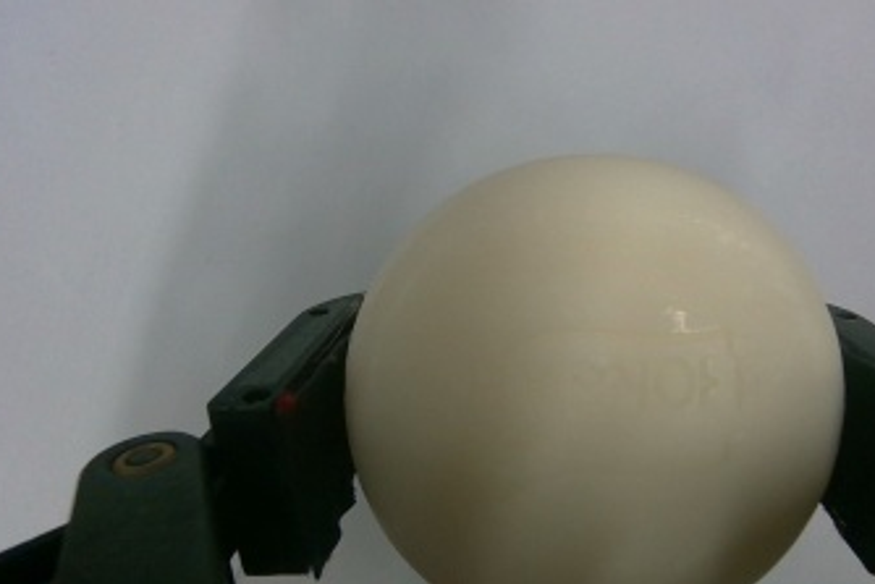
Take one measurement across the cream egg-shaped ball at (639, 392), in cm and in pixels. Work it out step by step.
Real size ≈ 6.8 cm
Edges: (347, 392), (842, 392)
Apparent size = 842 - 347 = 495 px
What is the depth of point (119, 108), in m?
0.163
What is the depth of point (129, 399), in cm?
17.1
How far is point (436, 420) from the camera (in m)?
0.071
